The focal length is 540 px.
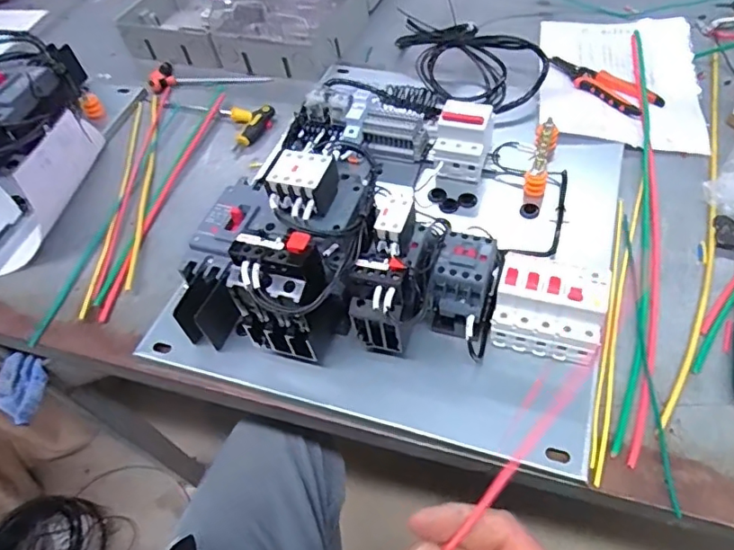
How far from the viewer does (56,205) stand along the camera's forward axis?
0.650m

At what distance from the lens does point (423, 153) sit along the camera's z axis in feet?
2.122

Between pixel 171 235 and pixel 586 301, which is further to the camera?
pixel 171 235

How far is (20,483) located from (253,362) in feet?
2.920

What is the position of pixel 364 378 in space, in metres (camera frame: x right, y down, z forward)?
(-0.001, 0.097, 0.499)

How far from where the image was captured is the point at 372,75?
775 millimetres

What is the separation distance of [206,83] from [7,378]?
46.6 cm

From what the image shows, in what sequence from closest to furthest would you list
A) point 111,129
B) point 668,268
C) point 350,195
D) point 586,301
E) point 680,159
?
point 586,301, point 350,195, point 668,268, point 680,159, point 111,129

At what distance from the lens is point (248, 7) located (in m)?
0.797

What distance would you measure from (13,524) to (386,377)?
927 mm

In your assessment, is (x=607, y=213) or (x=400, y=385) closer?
(x=400, y=385)

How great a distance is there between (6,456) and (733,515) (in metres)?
1.195

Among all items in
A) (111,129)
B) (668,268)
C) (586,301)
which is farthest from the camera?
(111,129)

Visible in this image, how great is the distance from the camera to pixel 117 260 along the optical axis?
0.624 m

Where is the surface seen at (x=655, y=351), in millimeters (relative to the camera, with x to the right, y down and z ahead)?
(267, 71, 477)

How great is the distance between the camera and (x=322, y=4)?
78.5 centimetres

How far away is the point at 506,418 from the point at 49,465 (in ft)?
3.408

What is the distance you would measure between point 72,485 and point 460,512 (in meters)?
1.118

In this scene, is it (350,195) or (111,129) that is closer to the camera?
(350,195)

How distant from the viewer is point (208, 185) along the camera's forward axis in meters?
0.685

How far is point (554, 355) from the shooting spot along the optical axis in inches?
18.27

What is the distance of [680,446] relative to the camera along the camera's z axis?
0.426 meters

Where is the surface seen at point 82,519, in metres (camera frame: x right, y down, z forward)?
(-0.513, 0.444, 1.014)
